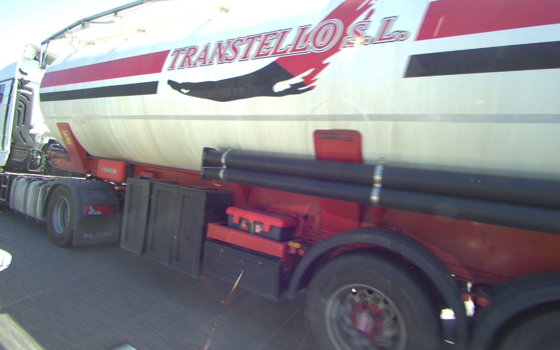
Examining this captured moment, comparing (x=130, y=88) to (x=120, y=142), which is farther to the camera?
(x=120, y=142)

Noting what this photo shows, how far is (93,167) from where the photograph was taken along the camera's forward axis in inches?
210

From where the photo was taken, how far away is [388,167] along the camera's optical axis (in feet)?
7.85

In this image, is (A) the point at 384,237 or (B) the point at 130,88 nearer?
(A) the point at 384,237

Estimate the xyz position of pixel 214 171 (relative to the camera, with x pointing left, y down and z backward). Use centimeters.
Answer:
(87, -14, -375)

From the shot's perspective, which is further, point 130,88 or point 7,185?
point 7,185

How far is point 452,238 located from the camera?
236 centimetres

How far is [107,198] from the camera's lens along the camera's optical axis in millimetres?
4007

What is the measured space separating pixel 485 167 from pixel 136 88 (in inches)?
157

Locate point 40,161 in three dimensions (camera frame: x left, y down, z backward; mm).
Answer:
(5124, -431, -6122)

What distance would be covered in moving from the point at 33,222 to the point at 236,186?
5390 mm

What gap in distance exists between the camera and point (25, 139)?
5.66 meters

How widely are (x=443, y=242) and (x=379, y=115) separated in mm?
1146

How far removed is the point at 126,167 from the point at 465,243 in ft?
15.9

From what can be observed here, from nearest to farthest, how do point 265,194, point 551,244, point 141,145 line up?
point 551,244, point 265,194, point 141,145

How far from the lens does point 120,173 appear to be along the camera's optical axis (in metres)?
4.87

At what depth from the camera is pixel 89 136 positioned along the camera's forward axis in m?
4.71

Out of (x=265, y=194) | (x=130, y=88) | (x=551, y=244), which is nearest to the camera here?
(x=551, y=244)

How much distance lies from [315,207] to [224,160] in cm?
123

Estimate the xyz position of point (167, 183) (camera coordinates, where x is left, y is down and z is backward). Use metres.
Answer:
(1.62, 0.01, -4.12)

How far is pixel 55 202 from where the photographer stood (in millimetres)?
5046

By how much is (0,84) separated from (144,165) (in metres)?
5.28

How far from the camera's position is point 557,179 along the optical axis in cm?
187
